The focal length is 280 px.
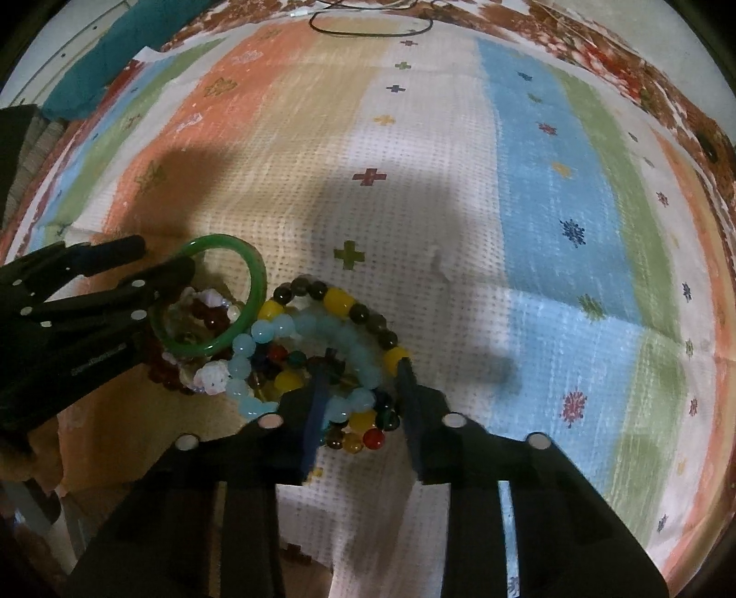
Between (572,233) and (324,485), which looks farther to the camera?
(572,233)

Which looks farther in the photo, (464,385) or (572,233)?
(572,233)

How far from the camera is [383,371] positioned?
0.420ft

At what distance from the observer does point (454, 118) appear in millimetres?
178

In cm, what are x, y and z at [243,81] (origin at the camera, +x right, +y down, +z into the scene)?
(-12.7, -22.6, 20.4)

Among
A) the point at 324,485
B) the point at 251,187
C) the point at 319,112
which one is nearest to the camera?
the point at 324,485

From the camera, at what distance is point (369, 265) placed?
0.465 ft

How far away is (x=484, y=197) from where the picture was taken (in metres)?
0.156

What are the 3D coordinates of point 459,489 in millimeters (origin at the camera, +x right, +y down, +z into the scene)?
(20, 41, 49)

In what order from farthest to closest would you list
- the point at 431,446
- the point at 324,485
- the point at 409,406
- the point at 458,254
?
the point at 458,254 → the point at 324,485 → the point at 409,406 → the point at 431,446

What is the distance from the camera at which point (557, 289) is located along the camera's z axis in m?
0.135

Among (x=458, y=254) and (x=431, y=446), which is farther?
(x=458, y=254)

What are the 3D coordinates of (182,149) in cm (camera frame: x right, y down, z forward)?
(-15.9, -13.0, 17.9)

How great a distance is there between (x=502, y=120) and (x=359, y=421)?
0.242m

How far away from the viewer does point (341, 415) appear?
4.55 inches

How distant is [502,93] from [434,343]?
0.822 feet

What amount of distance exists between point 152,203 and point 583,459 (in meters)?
0.344

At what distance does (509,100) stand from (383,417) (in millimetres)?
281

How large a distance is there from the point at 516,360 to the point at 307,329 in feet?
0.342

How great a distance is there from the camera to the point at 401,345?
5.19 inches

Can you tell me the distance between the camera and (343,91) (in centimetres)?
19.0

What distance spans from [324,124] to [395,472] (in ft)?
0.735

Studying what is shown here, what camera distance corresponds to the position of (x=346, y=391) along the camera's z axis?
126mm
